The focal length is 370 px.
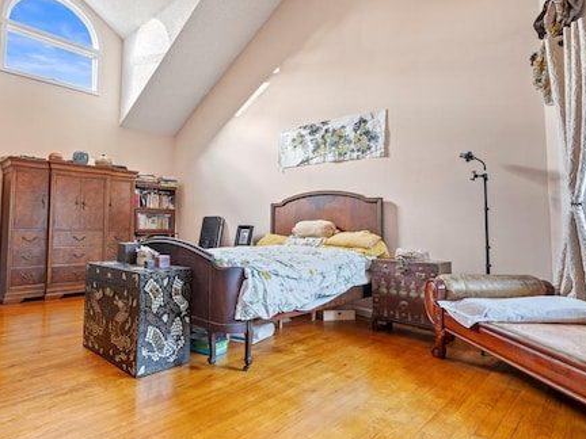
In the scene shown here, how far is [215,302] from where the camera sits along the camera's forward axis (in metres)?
2.36

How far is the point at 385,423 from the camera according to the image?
1.86 metres

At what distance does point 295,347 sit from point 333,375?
563 mm

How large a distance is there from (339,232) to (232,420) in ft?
8.51

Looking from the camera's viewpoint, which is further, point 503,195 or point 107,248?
point 107,248

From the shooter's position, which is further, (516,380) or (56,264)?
(56,264)

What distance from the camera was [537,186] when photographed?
10.4 feet

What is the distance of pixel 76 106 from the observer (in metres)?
4.78

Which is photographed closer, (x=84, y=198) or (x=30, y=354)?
(x=30, y=354)

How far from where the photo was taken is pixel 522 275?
289 cm

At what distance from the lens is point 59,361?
7.52 ft

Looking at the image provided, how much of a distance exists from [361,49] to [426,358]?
124 inches

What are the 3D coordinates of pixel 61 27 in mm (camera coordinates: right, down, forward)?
(-3288, -2734, 4654)

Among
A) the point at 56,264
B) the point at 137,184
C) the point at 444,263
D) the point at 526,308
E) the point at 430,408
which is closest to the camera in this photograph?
the point at 430,408

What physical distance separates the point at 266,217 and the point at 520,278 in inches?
110

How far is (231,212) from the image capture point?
17.2 ft

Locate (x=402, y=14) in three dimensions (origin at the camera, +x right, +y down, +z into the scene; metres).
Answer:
(1.09, -2.12, 3.89)

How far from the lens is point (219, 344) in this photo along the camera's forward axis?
2.56 metres

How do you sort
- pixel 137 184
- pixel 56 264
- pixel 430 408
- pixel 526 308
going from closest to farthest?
pixel 430 408, pixel 526 308, pixel 56 264, pixel 137 184

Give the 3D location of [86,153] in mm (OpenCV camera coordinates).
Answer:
(-2800, -889, 4558)

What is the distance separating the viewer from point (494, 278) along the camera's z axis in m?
2.75

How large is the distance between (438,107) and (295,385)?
111 inches

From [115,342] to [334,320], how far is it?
217 centimetres
